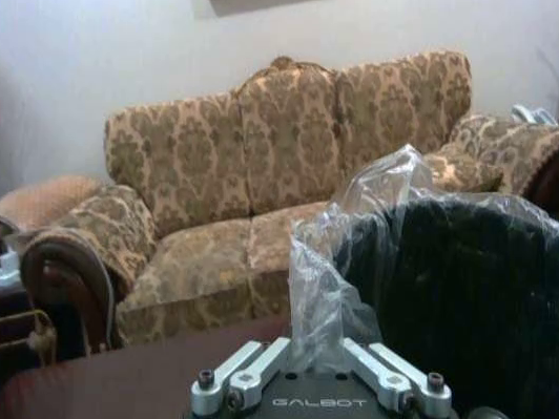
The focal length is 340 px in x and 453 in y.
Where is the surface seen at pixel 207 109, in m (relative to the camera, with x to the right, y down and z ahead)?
(-0.388, -0.404, 1.869)

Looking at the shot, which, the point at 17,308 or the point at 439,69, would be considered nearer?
the point at 17,308

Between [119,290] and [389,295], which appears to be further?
[119,290]

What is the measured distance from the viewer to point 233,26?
2.04 m

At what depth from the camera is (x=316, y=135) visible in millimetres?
1876

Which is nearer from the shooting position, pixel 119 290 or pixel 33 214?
pixel 119 290

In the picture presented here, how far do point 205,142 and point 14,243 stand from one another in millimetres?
961

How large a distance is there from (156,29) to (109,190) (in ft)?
2.51

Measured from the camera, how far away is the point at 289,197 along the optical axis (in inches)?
73.91

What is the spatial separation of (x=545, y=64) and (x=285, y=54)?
5.624 ft

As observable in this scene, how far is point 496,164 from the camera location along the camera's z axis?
4.834 ft

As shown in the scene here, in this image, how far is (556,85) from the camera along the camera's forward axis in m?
2.22

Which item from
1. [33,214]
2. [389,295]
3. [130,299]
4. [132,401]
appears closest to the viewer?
[389,295]

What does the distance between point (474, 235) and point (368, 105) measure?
1.64 metres

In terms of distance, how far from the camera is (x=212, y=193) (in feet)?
6.12

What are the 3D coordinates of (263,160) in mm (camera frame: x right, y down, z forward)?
(-88, -202, 1876)

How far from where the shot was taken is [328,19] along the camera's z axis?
206.6 centimetres

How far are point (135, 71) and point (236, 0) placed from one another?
67.9cm

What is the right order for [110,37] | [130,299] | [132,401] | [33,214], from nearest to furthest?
[132,401] → [130,299] → [33,214] → [110,37]

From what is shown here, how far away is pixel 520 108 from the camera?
2001 millimetres

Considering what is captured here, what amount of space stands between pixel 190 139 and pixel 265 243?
666 mm

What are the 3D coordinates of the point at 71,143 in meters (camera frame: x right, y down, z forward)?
(-1.259, -0.301, 2.118)

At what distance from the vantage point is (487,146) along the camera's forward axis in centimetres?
157.4
